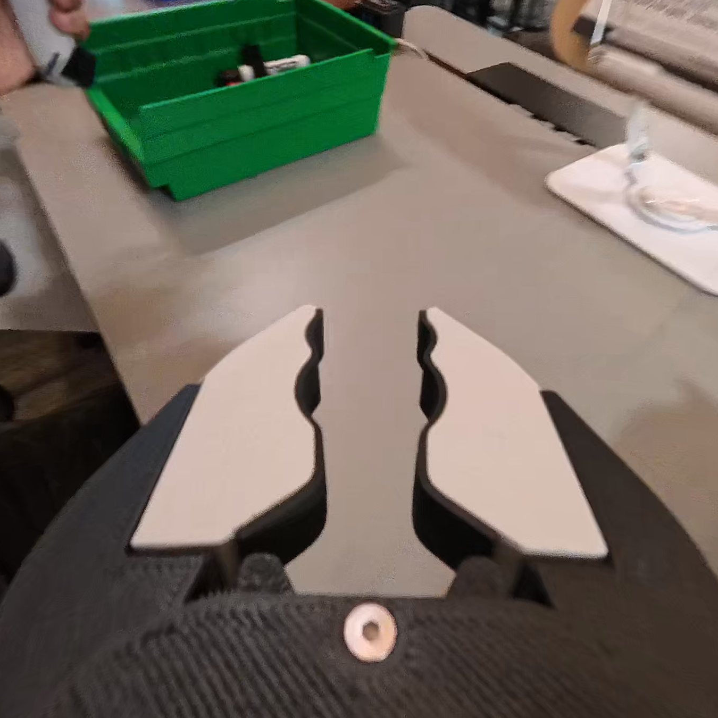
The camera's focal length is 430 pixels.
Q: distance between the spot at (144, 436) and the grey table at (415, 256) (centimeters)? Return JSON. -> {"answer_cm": 35.6}
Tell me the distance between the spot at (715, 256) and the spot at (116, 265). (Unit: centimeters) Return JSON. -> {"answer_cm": 57.4}
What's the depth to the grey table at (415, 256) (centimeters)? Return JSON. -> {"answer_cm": 40.6}
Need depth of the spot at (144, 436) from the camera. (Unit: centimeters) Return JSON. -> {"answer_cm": 8.4}
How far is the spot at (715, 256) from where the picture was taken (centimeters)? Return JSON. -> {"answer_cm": 40.7}
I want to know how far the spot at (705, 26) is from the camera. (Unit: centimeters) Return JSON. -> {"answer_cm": 29.8}
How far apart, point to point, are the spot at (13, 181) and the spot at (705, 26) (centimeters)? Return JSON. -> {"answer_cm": 100.1}
